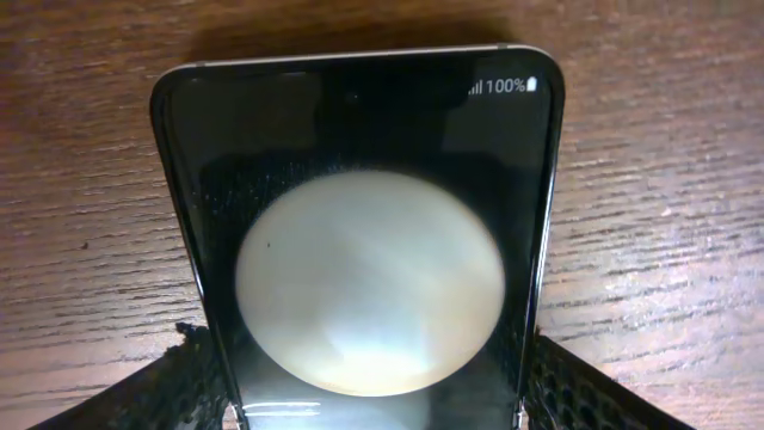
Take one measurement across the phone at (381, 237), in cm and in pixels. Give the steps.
True size ≈ 7.4 cm
Edges: (184, 237), (546, 237)
Size in pixels = 546 − 184 = 362 px
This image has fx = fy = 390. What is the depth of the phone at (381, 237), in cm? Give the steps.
Distance = focal length × true size / size in pixels = 390 × 7.4 / 362 = 8.0 cm
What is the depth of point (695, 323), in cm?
9.0
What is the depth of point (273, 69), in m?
0.066
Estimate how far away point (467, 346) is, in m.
0.084
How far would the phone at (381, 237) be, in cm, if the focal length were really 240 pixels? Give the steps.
Distance = focal length × true size / size in pixels = 240 × 7.4 / 362 = 4.9 cm
